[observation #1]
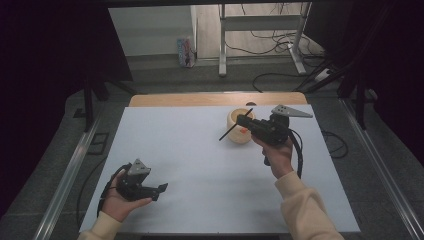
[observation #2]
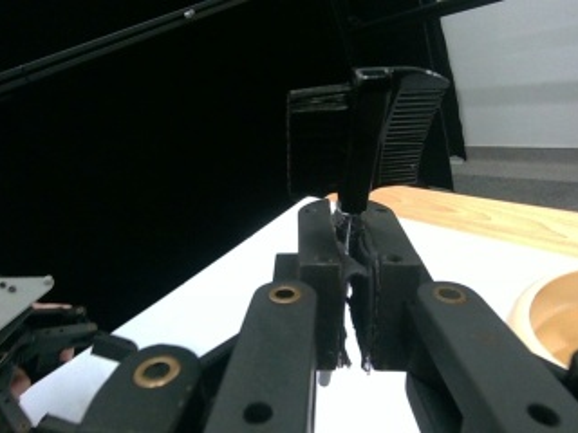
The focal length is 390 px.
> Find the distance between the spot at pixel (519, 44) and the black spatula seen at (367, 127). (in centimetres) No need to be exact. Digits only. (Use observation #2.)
164
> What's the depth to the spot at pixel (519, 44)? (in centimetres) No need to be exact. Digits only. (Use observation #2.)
137
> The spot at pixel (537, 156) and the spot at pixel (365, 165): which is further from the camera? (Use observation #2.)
spot at pixel (537, 156)
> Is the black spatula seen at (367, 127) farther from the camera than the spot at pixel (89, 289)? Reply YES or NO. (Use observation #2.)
NO
